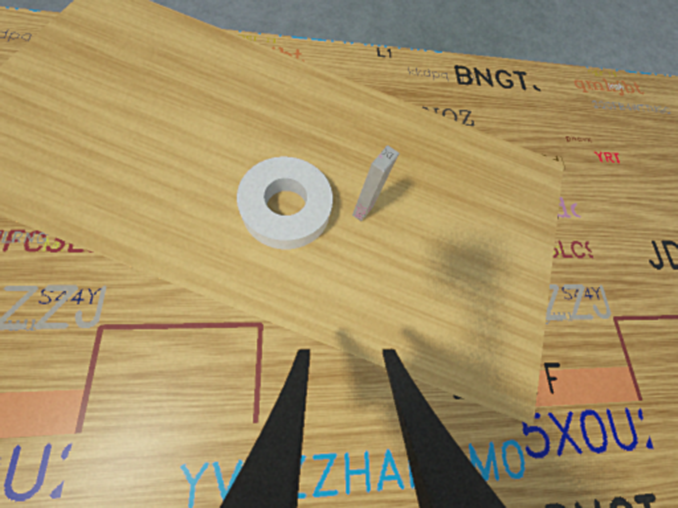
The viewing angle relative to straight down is 20°.
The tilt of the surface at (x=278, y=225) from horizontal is 0°.
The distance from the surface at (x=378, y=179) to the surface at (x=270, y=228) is 8 cm.
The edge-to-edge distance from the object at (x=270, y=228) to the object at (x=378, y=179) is 2 cm.
